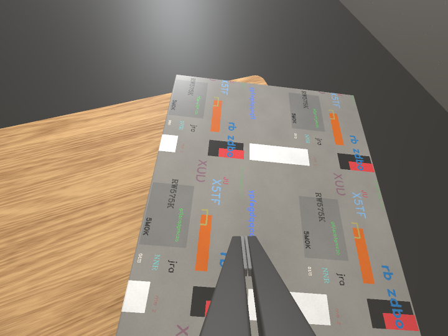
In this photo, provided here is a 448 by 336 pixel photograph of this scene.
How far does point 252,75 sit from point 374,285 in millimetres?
266

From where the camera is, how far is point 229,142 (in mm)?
213

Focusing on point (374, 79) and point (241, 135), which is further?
point (374, 79)

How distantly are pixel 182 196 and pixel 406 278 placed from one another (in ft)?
0.684

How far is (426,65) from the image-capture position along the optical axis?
1.718ft

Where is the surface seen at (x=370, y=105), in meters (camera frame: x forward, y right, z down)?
(0.315, 0.193, -0.082)

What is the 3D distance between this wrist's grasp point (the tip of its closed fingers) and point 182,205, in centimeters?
5.5

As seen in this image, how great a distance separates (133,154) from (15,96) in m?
0.156

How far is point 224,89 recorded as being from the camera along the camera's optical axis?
0.244m

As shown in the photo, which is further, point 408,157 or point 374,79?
point 374,79

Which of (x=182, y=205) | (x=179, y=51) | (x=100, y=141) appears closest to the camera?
(x=182, y=205)

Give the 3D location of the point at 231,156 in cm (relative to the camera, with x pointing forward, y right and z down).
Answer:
(20.6, 0.6, -1.0)

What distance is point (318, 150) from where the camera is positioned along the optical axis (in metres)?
0.218

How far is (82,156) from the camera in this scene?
0.783 ft

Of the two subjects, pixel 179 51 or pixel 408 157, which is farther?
pixel 179 51

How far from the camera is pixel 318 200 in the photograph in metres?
0.193

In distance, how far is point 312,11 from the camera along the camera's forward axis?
1.362 ft

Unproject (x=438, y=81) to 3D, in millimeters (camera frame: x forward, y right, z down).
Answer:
(508, 452, -183)

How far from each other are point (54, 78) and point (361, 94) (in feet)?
1.276

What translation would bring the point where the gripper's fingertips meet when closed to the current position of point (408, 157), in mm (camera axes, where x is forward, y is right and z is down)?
(128, 200, -56)

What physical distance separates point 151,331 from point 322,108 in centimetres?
23.4

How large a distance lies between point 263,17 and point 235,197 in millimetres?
341

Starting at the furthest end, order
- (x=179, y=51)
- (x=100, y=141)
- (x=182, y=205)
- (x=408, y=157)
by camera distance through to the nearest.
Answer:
(x=179, y=51) > (x=408, y=157) > (x=100, y=141) > (x=182, y=205)

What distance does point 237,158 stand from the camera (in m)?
0.205

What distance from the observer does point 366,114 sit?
1.006 feet

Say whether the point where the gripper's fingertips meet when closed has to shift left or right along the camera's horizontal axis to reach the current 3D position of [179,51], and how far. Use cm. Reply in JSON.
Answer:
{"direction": "left", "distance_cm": 7.4}
